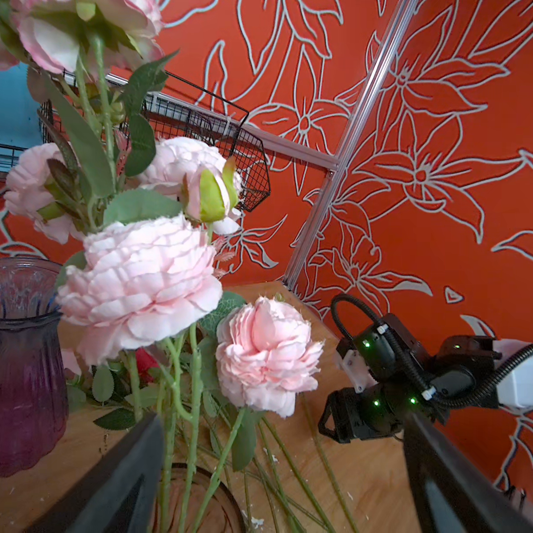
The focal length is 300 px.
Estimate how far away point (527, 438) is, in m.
0.613
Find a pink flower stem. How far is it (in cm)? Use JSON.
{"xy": [234, 430], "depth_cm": 20.4}
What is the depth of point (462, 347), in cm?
37.5
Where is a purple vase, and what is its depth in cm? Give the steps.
Position in the image: (9, 420)
Opposite edges: (2, 259), (10, 474)
Size in the image = √((10 − 2)² + (474 − 259)²) = 215 px
Real size ≈ 22.8 cm
Depth = focal length × real size ÷ size in the image = 300 × 22.8 ÷ 215 = 31.8 cm
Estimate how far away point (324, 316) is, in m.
0.966
